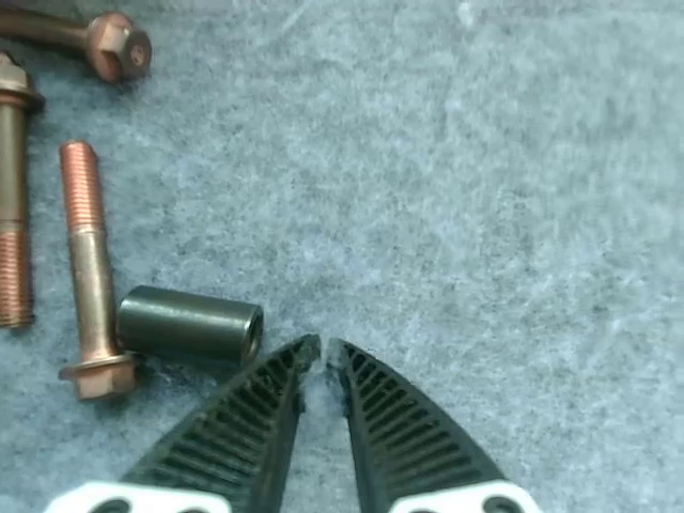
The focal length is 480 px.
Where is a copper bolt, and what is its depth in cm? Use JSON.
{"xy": [103, 373], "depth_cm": 12.6}
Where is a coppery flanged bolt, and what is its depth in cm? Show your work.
Pixel: (19, 98)
Endpoints: (21, 68), (21, 326)
Size in pixels = 326 − 68 = 258 px
True size ≈ 7.4 cm
Distance = focal length × true size ÷ size in pixels = 480 × 7.4 ÷ 258 = 13.8 cm
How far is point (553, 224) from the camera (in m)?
0.142
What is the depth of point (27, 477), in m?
0.132
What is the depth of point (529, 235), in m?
0.141
